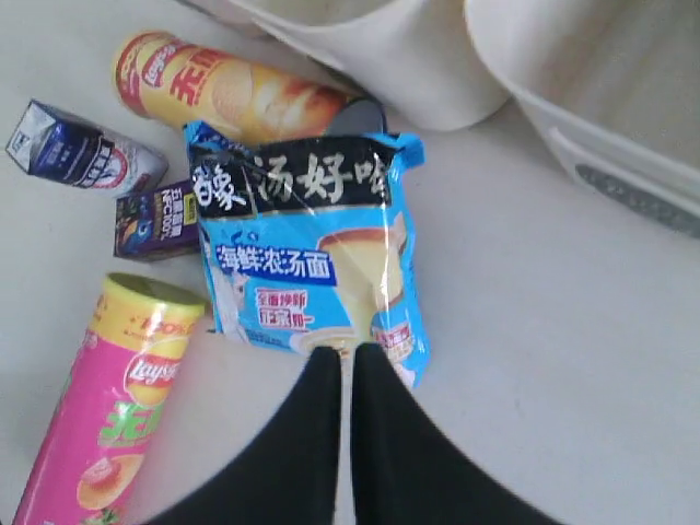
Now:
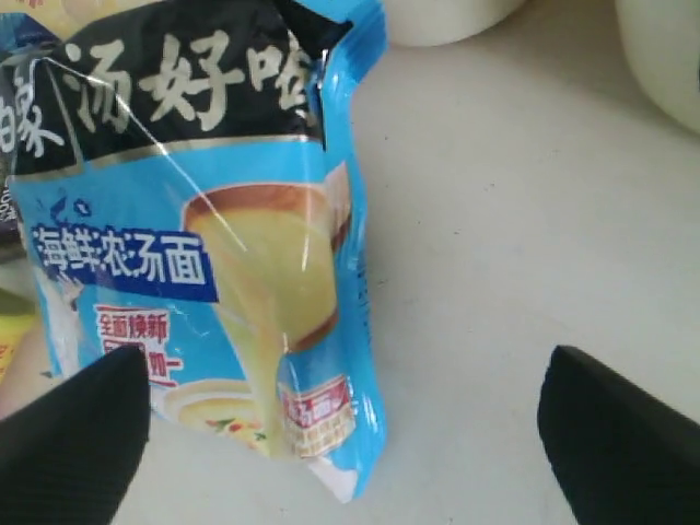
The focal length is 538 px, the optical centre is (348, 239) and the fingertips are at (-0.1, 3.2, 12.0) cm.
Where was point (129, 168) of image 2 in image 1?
[287, 218]
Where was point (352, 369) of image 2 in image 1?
[410, 319]
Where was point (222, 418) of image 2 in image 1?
[336, 348]
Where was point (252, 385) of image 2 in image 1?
[355, 329]
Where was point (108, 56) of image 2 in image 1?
[279, 164]
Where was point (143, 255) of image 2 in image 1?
[292, 262]
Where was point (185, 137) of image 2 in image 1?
[321, 205]
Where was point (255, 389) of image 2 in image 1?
[357, 331]
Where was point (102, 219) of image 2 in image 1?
[265, 242]
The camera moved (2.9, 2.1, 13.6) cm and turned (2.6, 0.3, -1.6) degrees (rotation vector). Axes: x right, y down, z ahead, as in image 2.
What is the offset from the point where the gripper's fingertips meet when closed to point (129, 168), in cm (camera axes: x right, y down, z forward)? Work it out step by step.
Match in image 1: (287, 218)
Lens distortion: small
Without the rotation = (287, 218) rotated by (-2.6, -0.3, 1.6) degrees = (284, 241)
Disparity in x = 284 - 129 = 155 px
Pixels from centre = 284 - 348 = -64 px
Depth = (focal length · move right - pixels from centre · move ahead) / disparity = (538 · 2.9 - (-64) · 13.6) / 155 = (1560.2 - (-870.4)) / 155 = 2430.6 / 155 = 15.7 cm
Right of the camera = (x - centre x) · depth / focal length = (129 - 348) · 15.7 / 538 = -6.4 cm
Down from the camera = (y - centre y) · depth / focal length = (168 - 239) · 15.7 / 538 = -2.1 cm
Offset = (right, down, depth) - fingertips = (-6.4, -2.1, 15.7) - (-0.1, 3.2, 12.0) = (-6.3, -5.3, 3.7) cm
Is that point where the fingertips would close? no
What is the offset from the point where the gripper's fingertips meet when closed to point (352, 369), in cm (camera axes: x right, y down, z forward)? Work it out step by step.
Match in image 1: (410, 319)
Lens distortion: small
Without the rotation = (410, 319) rotated by (-2.6, -0.3, 1.6) degrees = (405, 346)
Disparity in x = 405 - 352 = 53 px
Pixels from centre = 405 - 348 = 57 px
Depth = (focal length · move right - pixels from centre · move ahead) / disparity = (538 · 2.9 - 57 · 13.6) / 53 = (1560.2 - 775.2) / 53 = 785 / 53 = 14.8 cm
Right of the camera = (x - centre x) · depth / focal length = (352 - 348) · 14.8 / 538 = 0.1 cm
Down from the camera = (y - centre y) · depth / focal length = (369 - 239) · 14.8 / 538 = 3.6 cm
Offset = (right, down, depth) - fingertips = (0.1, 3.6, 14.8) - (-0.1, 3.2, 12.0) = (0.2, 0.4, 2.8) cm
Is that point where the fingertips would close? no
